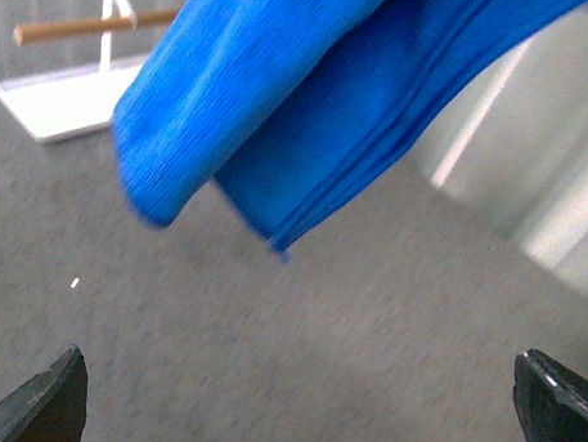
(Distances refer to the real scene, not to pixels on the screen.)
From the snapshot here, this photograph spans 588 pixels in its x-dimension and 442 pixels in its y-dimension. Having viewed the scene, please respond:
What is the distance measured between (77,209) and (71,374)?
421 millimetres

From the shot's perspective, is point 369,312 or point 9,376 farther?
point 369,312

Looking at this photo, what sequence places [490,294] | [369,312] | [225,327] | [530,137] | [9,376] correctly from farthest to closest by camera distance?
[530,137] > [490,294] > [369,312] > [225,327] > [9,376]

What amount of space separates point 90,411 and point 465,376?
0.31m

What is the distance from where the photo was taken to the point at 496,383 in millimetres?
459

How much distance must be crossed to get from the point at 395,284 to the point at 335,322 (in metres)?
0.09

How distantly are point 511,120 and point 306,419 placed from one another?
41.5 centimetres

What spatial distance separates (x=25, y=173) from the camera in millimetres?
488

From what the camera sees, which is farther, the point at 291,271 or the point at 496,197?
the point at 496,197

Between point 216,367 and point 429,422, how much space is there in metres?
0.17

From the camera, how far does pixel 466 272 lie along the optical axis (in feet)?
1.86

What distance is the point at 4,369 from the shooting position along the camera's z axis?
13.30 inches

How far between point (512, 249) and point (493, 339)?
0.529ft

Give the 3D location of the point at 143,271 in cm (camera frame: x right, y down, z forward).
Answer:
(-13.2, 4.4, 43.8)

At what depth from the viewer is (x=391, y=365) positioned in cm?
44.1

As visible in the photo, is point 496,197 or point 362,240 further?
point 496,197

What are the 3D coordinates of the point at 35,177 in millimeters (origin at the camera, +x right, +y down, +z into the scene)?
(-255, -43, 487)

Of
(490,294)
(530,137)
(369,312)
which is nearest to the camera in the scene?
(369,312)

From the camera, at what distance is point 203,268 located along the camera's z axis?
46.1 cm

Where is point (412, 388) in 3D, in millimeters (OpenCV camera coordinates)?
(98, 140, 428)

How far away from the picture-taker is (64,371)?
8.4cm

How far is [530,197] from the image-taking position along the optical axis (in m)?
0.64

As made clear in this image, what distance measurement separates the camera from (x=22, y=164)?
1.627 ft
